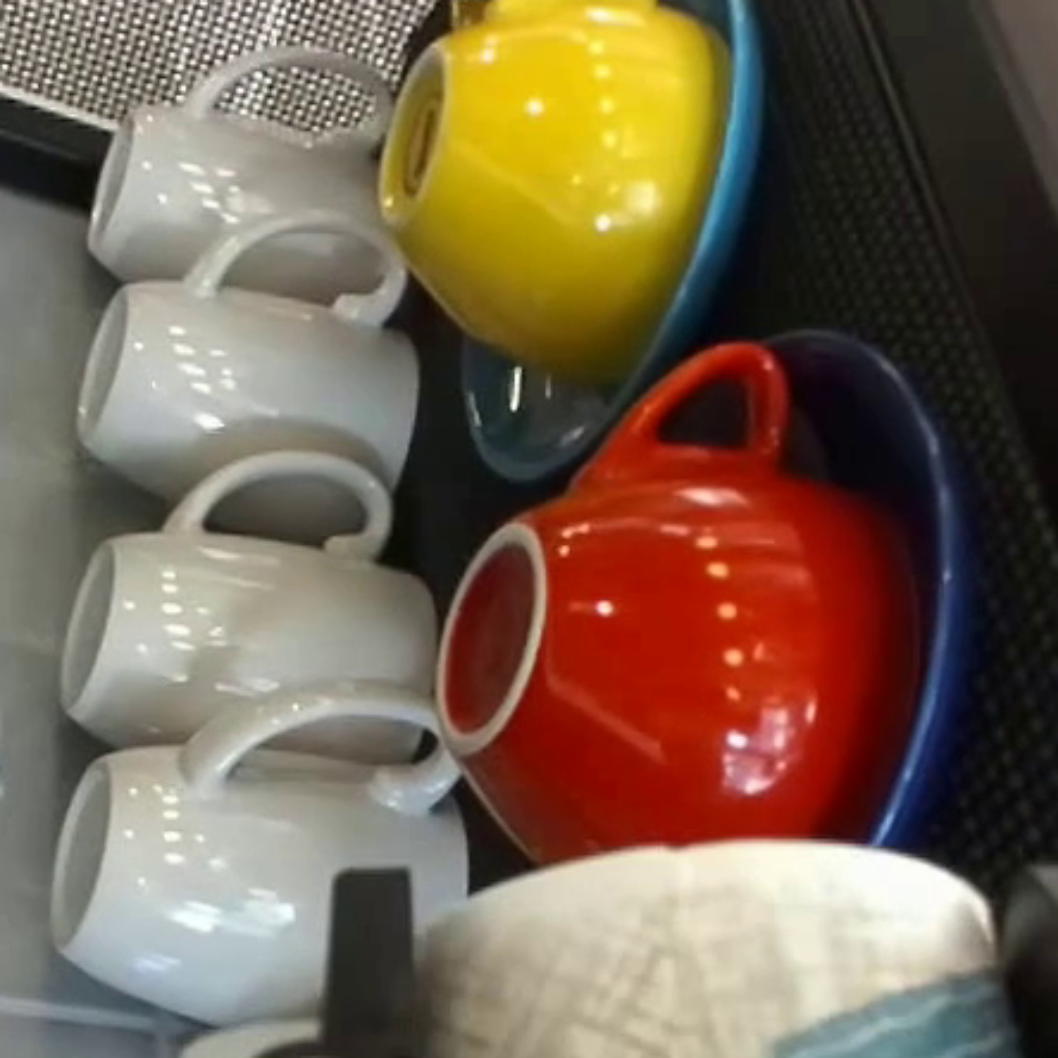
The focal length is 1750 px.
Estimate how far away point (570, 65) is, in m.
0.41
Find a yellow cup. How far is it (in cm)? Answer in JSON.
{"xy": [556, 110], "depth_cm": 40.8}
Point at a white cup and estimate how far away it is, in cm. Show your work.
Location: (229, 372)
Opposite edges: (87, 368), (410, 346)
Size in the image = √((410 − 87)² + (368 − 346)²) = 324 px
Real size ≈ 11.4 cm
Depth = focal length × real size / size in the image = 1750 × 11.4 / 324 = 61.6 cm
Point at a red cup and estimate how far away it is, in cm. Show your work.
Location: (685, 615)
Opposite edges: (487, 807), (885, 519)
Size in the image = √((885 − 487)² + (807 − 519)²) = 491 px
Real size ≈ 9.0 cm
Depth = focal length × real size / size in the image = 1750 × 9.0 / 491 = 32.1 cm
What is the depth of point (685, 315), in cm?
39.1
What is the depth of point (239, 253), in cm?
61.4
